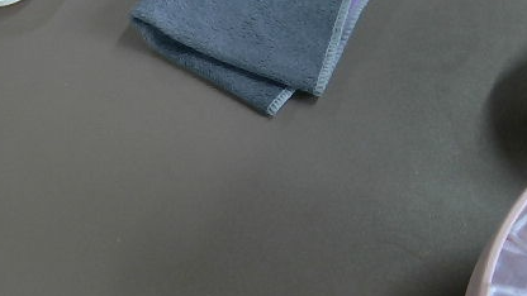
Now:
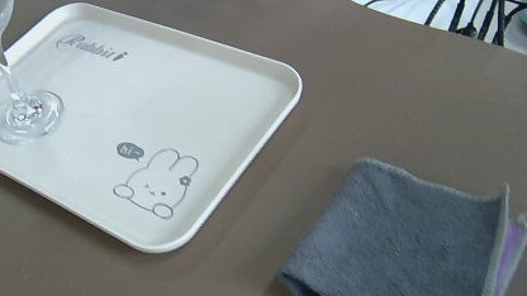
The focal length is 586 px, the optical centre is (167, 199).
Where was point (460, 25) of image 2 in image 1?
out of view
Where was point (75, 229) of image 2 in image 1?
out of view
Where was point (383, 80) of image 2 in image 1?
out of view
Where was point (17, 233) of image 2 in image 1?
out of view
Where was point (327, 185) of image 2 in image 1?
out of view
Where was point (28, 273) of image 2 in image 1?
out of view
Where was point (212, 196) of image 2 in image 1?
out of view
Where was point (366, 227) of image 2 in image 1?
out of view
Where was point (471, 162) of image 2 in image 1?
out of view
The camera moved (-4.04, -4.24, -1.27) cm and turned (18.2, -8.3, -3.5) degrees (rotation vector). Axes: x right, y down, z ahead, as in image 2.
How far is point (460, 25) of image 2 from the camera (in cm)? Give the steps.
Same point in image 1: out of view, so can't triangulate
Estimated depth ≈ 68.3 cm
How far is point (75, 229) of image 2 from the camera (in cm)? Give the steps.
Same point in image 1: out of view, so can't triangulate
Estimated depth ≈ 47.1 cm
